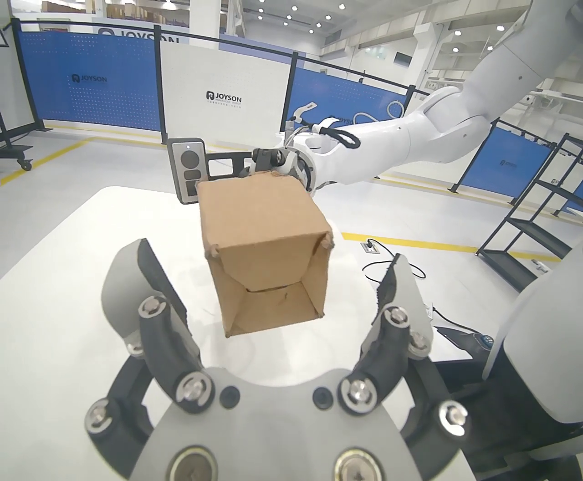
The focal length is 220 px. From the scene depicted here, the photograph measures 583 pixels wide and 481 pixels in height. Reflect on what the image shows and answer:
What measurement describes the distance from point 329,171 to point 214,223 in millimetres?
232

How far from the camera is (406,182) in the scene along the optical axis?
10.573 feet

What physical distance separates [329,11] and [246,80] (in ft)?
13.303

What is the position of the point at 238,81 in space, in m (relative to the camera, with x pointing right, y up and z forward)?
(-0.437, 1.801, 2.338)

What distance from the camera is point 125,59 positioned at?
211.9 cm

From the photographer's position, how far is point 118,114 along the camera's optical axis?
2439 mm

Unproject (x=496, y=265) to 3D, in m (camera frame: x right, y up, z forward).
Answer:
(1.822, -0.173, 1.719)

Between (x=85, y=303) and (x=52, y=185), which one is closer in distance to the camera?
(x=85, y=303)

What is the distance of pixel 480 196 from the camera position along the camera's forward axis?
3.304 m

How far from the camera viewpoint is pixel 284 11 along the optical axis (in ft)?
14.233

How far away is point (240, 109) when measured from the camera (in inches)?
98.91

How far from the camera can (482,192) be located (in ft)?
11.069

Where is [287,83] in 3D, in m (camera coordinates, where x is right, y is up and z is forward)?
(0.102, 1.806, 2.384)

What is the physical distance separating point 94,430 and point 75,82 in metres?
3.561

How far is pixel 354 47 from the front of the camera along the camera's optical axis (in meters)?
4.232

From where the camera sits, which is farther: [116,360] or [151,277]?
[116,360]

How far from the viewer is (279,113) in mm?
2576

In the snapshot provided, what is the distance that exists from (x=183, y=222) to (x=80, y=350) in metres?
0.284

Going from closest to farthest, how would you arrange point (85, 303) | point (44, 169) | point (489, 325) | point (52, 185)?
point (85, 303)
point (489, 325)
point (52, 185)
point (44, 169)

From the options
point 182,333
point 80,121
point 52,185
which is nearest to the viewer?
point 182,333

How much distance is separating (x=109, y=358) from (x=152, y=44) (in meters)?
3.050

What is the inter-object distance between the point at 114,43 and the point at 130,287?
3.278m

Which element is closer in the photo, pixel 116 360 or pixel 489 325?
pixel 116 360
